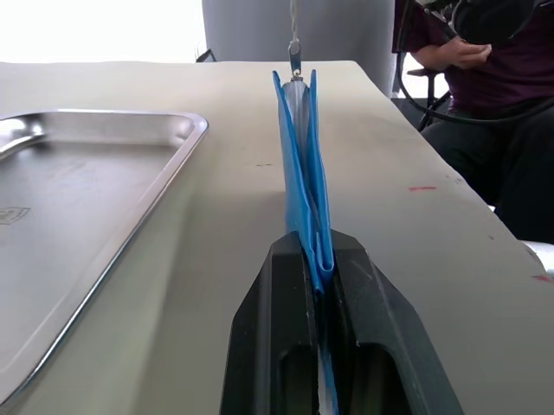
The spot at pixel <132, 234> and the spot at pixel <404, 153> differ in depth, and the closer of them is the spot at pixel <132, 234>.
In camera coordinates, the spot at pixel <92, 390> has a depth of 13.7 centimeters.
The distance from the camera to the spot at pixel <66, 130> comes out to 34.1 centimeters.
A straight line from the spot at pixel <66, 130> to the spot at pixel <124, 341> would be 27.2 centimeters long.
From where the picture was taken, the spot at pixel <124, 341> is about 15.7 centimeters away.
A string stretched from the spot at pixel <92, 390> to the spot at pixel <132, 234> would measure 8.8 centimeters.
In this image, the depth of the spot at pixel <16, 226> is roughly 23.2 centimeters.
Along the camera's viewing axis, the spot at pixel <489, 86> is 87.6 centimeters out.
